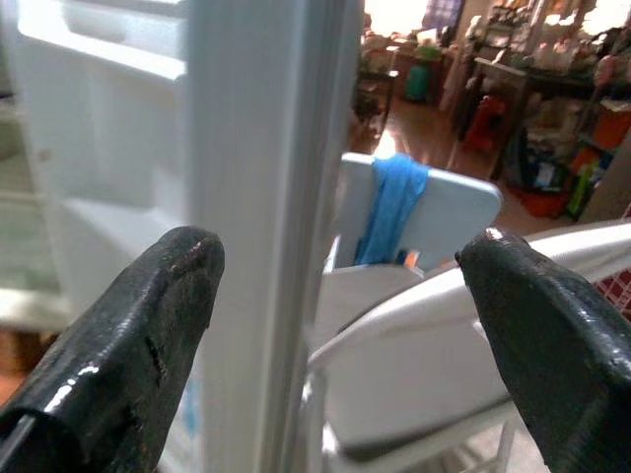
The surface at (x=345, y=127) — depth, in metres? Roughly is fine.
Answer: approx. 0.28 metres
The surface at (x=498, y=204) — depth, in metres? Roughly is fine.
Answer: approx. 0.75 metres
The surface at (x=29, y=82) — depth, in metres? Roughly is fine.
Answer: approx. 0.44 metres
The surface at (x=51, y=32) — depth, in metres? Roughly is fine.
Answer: approx. 0.42 metres
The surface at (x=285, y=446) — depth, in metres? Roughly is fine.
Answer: approx. 0.45 metres
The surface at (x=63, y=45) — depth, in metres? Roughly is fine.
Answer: approx. 0.42 metres
